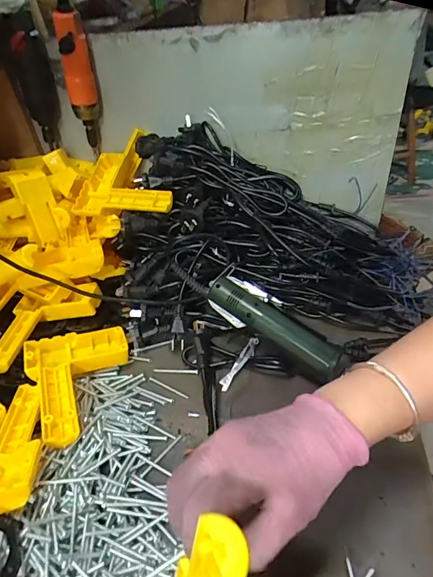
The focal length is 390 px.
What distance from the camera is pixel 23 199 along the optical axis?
57.7 cm

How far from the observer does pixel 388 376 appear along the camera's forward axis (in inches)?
11.89

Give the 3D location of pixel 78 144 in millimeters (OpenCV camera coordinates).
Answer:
(-235, -246, 662)

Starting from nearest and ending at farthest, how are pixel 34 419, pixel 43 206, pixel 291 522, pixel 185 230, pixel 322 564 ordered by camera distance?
pixel 291 522, pixel 322 564, pixel 34 419, pixel 185 230, pixel 43 206

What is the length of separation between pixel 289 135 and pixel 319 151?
0.057m

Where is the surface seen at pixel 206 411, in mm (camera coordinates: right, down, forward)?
(-11, 140, 450)

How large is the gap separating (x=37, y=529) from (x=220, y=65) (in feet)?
2.075

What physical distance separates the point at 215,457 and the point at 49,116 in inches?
23.95

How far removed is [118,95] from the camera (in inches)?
25.29

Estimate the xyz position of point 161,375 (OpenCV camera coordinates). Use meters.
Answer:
(-0.068, 0.109, 0.497)

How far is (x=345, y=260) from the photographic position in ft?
1.795

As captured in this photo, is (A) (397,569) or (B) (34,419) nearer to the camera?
(A) (397,569)

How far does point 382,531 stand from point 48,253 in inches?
20.13

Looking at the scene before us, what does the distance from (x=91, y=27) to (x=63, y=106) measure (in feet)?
1.090

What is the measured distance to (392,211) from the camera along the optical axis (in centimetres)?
209.8

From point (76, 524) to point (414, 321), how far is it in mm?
469

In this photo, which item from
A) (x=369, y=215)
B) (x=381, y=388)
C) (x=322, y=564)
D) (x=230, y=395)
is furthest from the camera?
(x=369, y=215)

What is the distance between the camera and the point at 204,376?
18.44 inches

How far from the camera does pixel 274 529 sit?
244mm

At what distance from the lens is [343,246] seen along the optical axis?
0.559 meters

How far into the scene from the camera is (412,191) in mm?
2314

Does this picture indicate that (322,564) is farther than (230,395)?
No

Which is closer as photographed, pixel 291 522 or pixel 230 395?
pixel 291 522
